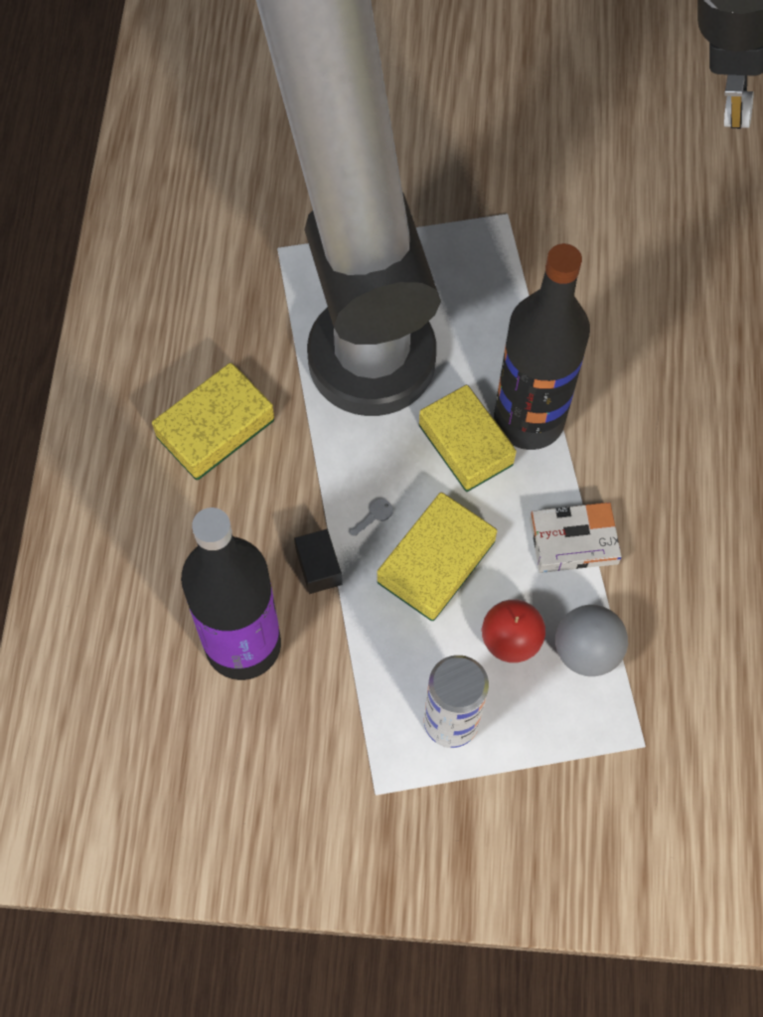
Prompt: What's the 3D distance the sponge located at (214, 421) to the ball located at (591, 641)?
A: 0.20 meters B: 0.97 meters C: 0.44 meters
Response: C

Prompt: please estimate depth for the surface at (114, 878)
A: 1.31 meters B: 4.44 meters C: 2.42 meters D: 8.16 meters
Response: A

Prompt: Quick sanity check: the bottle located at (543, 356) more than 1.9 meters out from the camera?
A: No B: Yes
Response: A

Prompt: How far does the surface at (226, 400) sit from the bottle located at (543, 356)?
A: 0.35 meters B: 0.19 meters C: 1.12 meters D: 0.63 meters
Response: A

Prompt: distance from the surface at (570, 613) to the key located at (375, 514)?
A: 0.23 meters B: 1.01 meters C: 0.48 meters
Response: A

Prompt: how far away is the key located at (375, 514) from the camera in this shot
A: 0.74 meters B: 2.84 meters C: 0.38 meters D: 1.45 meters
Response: D

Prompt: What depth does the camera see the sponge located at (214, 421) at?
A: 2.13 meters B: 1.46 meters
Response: B

